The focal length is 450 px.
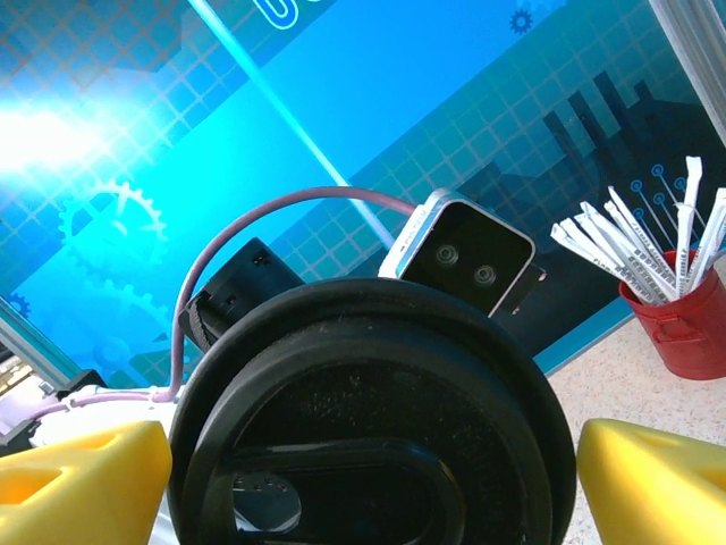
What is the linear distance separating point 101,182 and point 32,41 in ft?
0.625

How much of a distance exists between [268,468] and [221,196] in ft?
2.009

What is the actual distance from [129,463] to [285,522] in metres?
0.036

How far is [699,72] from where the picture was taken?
24.15 inches

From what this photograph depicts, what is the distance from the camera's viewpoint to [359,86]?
24.22 inches

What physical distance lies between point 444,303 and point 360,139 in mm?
584

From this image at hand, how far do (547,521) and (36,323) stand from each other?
2.658 feet

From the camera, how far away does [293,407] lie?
0.085 metres

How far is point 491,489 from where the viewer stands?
0.087 meters

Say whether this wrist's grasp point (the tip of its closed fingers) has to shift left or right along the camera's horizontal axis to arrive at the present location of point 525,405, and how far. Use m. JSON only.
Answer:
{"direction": "right", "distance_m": 0.031}

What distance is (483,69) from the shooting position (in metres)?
0.617

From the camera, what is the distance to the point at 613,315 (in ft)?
2.211

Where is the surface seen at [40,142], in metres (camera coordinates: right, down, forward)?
(-0.452, -0.187, 0.611)

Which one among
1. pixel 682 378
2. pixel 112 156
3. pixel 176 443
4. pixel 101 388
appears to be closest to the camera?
pixel 176 443

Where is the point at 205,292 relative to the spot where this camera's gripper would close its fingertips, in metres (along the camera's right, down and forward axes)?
(-0.080, -0.027, 0.127)

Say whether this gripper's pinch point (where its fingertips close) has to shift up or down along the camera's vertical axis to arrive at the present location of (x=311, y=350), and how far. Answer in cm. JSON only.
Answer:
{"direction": "up", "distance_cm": 2.2}

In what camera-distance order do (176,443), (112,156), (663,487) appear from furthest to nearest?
(112,156) → (176,443) → (663,487)

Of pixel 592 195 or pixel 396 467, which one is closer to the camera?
pixel 396 467

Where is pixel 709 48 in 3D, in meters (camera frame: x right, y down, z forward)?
(0.469, -0.311, 0.599)

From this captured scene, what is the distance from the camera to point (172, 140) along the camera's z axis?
0.620m

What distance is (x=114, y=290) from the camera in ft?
2.213

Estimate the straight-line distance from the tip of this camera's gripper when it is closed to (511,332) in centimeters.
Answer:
67.5

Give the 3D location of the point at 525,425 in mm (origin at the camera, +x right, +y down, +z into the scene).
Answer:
(29, 27, 81)

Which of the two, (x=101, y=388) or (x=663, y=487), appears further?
(x=101, y=388)

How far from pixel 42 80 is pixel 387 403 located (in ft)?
2.387

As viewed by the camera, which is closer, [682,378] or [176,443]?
[176,443]

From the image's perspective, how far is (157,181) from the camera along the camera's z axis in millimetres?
634
